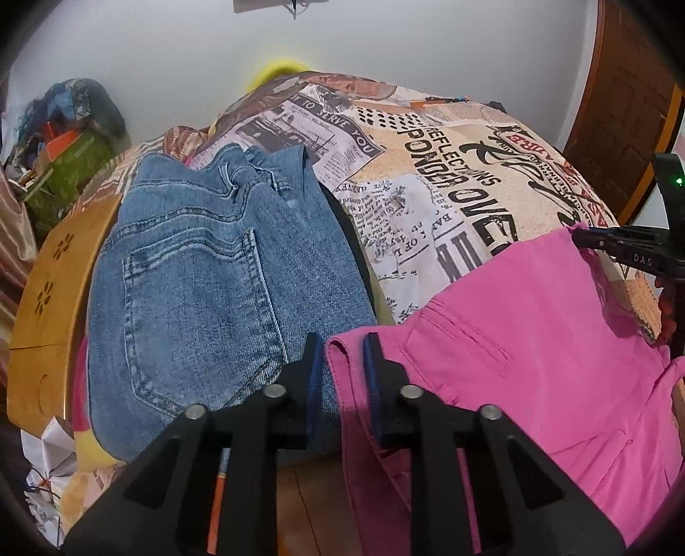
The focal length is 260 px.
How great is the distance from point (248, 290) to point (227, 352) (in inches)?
1.57

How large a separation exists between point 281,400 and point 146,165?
0.268m

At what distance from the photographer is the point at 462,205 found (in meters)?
0.214

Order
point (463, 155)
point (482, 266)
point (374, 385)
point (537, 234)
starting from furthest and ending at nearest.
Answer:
point (463, 155)
point (537, 234)
point (482, 266)
point (374, 385)

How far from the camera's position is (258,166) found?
22.0 centimetres

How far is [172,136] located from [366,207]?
0.654m

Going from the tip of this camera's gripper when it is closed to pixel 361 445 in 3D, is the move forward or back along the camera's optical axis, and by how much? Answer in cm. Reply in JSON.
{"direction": "back", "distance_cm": 3.8}

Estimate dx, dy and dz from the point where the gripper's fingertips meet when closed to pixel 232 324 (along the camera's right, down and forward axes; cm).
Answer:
(-6.0, -0.8, 0.1)

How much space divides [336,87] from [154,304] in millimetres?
475

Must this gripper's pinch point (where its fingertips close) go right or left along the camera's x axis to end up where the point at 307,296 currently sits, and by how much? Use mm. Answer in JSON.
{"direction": "left", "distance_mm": 20}

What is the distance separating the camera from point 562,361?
0.368 feet

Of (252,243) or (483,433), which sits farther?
(252,243)

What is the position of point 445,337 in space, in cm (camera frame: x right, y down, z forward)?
(5.3, 3.2, 12.7)

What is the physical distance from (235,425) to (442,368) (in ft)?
0.316

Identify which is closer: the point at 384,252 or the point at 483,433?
the point at 483,433

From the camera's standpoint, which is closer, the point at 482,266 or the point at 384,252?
the point at 482,266

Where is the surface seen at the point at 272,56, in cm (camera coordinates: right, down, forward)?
(-32.7, -99.5, 84.9)

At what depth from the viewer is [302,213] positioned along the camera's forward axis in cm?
17.8

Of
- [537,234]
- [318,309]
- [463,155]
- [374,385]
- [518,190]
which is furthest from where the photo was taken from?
[463,155]

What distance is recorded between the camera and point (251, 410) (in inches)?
2.64

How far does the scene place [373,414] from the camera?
82mm

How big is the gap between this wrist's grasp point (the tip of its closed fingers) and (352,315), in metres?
0.017

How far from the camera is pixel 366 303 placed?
158 millimetres

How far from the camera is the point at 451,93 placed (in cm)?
113.8

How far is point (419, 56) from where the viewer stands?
3.107 feet

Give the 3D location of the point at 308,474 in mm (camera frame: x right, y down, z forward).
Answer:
(-20, 115, 120)

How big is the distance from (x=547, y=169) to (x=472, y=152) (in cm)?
11.4
